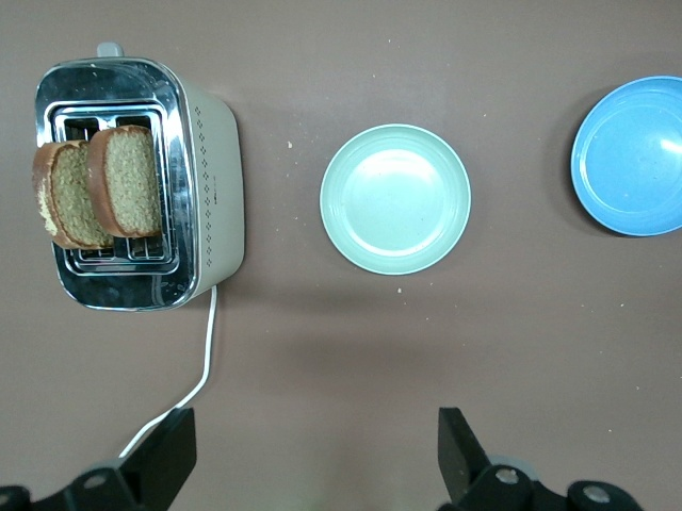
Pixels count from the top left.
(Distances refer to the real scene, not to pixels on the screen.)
The distance separating the spot at pixel (x=129, y=316) and the spot at pixel (x=84, y=80) is roughly 35.3 cm.
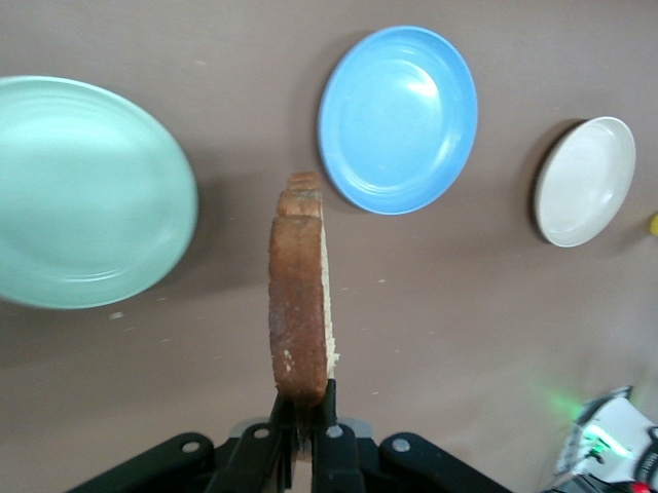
The distance separating the spot at pixel (x=457, y=454) and the spot at pixel (x=414, y=377) is roughly 25.9 cm.
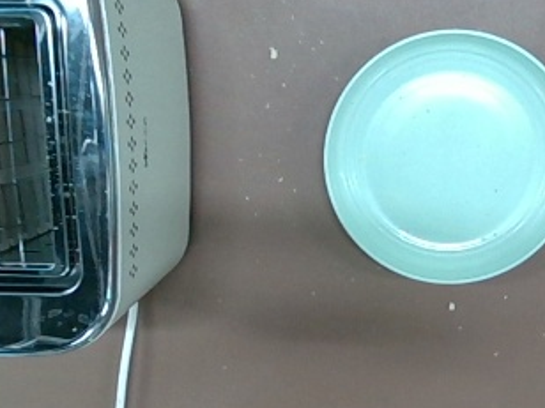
The distance separating the spot at pixel (x=418, y=302) and the spot at pixel (x=257, y=149) is roughly 18.6 cm.
